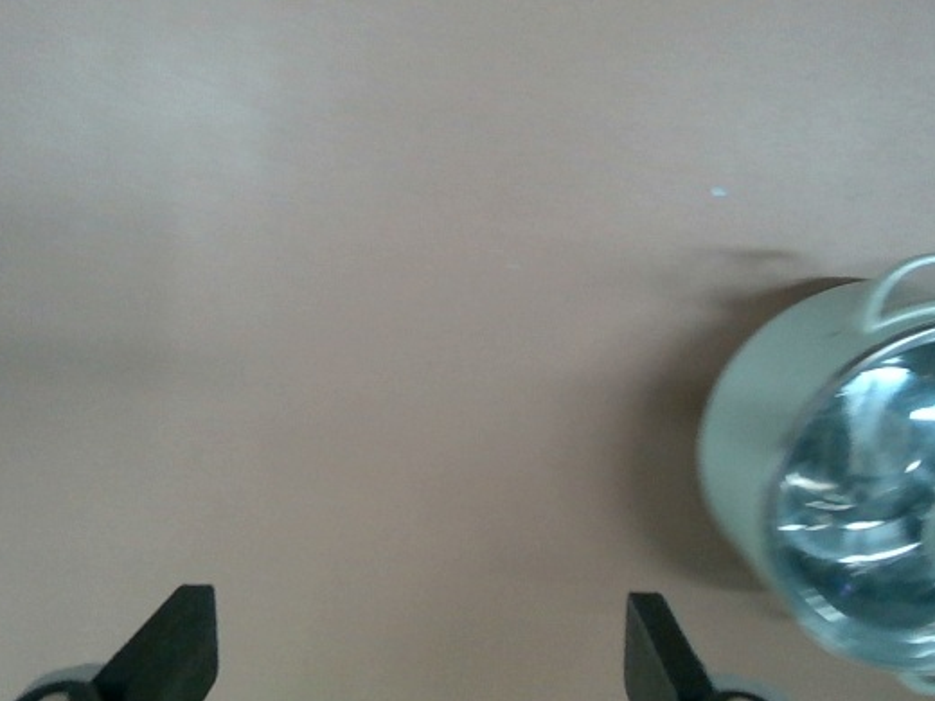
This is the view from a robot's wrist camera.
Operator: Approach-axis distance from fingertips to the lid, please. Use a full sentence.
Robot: In the pointing direction, the distance still to close between the jaws and the lid is 11.6in.
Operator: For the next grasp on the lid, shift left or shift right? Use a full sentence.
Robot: Measured against the claw, the lid lies right.
